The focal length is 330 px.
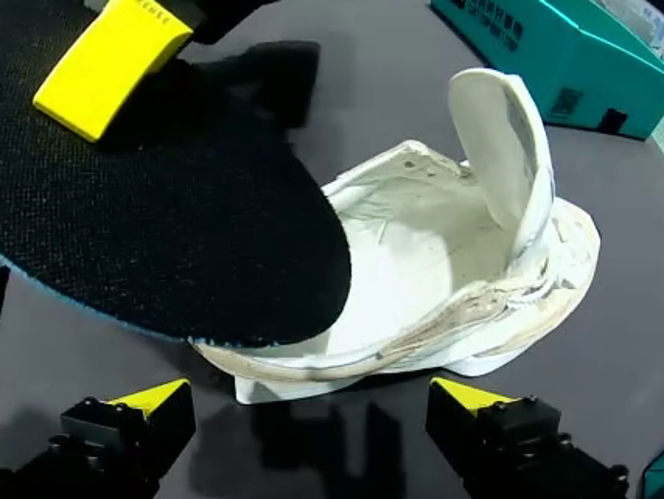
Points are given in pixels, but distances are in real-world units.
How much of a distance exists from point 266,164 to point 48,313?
269 millimetres

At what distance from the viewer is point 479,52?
0.398m

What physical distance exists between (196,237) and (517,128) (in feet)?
0.332

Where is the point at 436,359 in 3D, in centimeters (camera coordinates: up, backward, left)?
(-5.2, -14.7, -5.1)

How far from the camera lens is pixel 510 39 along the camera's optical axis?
1.031ft

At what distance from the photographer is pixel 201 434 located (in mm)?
178

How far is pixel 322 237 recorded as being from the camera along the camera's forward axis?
0.379ft

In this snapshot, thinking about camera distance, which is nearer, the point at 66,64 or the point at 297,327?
the point at 66,64

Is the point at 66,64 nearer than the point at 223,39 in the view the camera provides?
Yes

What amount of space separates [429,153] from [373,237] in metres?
0.065

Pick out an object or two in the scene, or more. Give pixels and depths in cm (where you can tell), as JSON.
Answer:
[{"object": "shoe", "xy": [459, 268]}, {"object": "insole", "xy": [103, 174], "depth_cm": 6.0}]

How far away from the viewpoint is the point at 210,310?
7.4 cm

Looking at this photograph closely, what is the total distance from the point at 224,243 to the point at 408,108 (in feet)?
0.989

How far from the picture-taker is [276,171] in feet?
0.346

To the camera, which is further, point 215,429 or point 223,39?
point 223,39

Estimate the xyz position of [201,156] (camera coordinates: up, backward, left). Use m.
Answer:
(0.026, -0.084, 0.036)

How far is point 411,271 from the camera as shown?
188mm

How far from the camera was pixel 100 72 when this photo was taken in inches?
2.14
